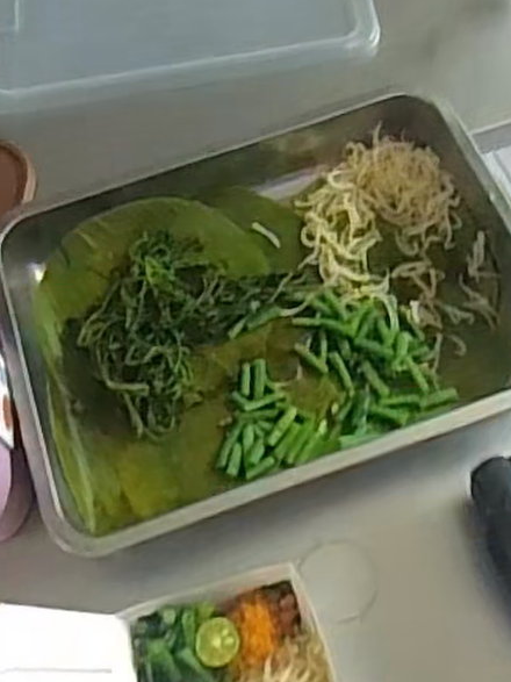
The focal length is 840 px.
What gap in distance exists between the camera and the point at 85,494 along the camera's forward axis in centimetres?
61.3

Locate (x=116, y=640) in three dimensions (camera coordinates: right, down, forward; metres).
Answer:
(-0.088, 0.191, 0.539)

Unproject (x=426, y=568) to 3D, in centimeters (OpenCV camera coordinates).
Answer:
(12.1, 16.1, 59.9)

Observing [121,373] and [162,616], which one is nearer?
[162,616]

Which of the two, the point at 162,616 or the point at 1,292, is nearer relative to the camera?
the point at 162,616

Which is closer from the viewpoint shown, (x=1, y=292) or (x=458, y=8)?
(x=1, y=292)

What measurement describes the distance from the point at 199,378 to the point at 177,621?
185 mm

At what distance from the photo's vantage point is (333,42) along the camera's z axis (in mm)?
780

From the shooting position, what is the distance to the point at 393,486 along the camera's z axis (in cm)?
60.1

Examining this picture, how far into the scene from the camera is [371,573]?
59.0cm

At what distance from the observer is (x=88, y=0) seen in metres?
0.839

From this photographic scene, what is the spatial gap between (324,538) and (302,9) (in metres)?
0.508

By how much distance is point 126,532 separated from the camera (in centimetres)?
56.5

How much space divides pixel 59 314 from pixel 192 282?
0.115 m

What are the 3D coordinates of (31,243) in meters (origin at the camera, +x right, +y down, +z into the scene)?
(-0.182, -0.079, 0.678)

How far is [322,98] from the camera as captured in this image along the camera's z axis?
2.511ft

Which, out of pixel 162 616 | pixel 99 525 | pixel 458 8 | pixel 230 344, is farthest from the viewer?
pixel 458 8

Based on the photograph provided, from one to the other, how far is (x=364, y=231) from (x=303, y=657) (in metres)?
0.339

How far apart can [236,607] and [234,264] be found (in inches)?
10.87

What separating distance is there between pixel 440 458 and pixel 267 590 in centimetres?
15.4

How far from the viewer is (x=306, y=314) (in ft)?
2.189

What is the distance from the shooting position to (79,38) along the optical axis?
819mm

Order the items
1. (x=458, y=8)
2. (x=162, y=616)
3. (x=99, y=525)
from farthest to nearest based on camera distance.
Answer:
(x=458, y=8) > (x=99, y=525) > (x=162, y=616)
